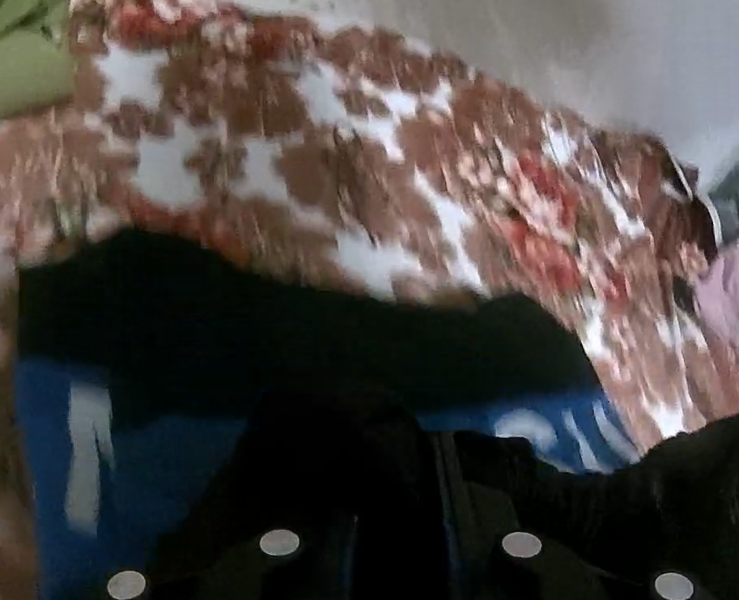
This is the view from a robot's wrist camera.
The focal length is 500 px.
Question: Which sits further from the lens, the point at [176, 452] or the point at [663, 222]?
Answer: point at [663, 222]

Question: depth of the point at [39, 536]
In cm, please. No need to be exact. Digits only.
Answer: 21

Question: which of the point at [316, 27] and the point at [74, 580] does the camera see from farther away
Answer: point at [316, 27]

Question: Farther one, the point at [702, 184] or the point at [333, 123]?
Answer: point at [702, 184]

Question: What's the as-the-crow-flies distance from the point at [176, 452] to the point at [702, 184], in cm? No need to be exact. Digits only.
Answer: 143

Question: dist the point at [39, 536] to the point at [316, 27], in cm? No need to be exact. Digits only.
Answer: 73

